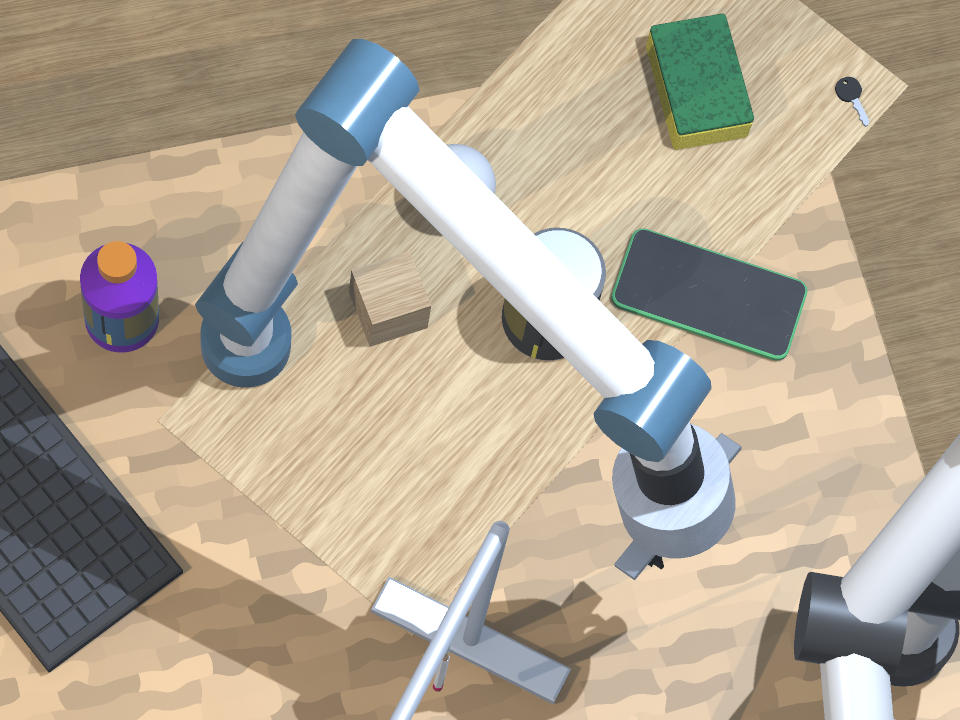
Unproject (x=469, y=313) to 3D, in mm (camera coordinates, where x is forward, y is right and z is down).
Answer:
(2597, -9, -38)

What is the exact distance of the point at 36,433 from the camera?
252.0 centimetres

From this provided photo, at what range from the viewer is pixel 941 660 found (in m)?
2.488

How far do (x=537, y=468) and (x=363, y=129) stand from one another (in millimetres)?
611

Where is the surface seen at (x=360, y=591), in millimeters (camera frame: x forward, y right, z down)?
(2508, -94, 182)

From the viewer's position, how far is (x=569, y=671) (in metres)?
2.487

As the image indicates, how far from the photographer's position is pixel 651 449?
209.7cm

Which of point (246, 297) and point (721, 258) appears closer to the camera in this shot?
point (246, 297)

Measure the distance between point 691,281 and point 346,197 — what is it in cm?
29.2

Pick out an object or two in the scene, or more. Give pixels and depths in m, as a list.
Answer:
- phone (709, 294): 2.609 m
- pencil (441, 673): 2.334 m

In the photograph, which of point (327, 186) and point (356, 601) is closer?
point (327, 186)

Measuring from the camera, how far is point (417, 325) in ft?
8.445

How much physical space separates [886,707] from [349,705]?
45.3 cm

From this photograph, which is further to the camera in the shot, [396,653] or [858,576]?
[396,653]

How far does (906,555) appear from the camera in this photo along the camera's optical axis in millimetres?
2199

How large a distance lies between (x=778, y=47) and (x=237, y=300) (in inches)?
22.24

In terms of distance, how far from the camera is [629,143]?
2.660 metres

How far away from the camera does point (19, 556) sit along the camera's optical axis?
2.481 m
